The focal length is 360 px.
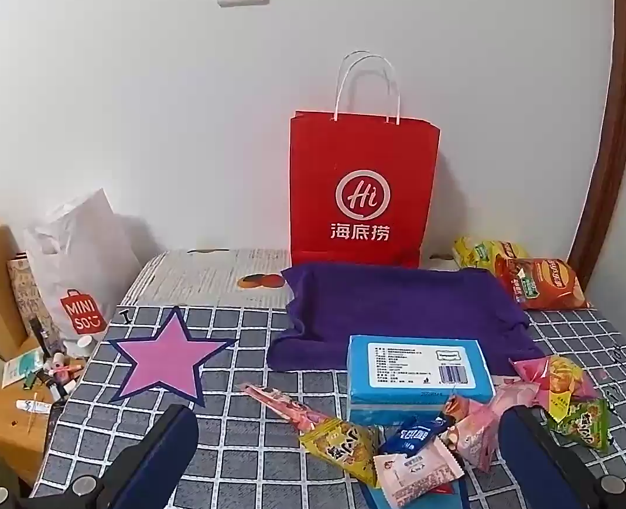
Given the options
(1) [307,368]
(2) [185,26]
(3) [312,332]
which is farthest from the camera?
(2) [185,26]

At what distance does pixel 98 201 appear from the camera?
563 millimetres

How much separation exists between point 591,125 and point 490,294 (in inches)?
19.73

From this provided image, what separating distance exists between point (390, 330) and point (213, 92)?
0.503 meters

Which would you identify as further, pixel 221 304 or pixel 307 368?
pixel 221 304

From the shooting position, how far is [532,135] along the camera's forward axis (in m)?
0.623

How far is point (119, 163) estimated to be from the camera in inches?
24.84

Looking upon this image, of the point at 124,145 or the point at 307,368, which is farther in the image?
the point at 124,145

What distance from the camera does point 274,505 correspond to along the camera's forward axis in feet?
0.866

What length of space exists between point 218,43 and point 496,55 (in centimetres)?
50.7

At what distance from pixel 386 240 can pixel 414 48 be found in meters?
0.359

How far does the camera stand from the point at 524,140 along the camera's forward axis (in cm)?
62.8

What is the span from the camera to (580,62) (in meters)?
0.536

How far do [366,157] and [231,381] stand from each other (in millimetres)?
365

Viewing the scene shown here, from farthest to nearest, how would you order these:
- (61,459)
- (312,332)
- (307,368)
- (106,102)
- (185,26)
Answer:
(106,102)
(185,26)
(312,332)
(307,368)
(61,459)

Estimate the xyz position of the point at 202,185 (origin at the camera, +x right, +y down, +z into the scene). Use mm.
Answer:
(-212, -136, 664)

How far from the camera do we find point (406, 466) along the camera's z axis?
26.9cm

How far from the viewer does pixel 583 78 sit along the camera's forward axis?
0.552 meters

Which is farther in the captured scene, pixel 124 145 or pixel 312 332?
pixel 124 145

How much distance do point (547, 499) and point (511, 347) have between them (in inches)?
18.01

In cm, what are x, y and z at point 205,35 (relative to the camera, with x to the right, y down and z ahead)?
(-19.6, -39.3, 53.5)

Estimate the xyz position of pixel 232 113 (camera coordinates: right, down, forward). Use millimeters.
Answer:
(-147, -255, 606)

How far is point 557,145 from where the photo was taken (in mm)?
630
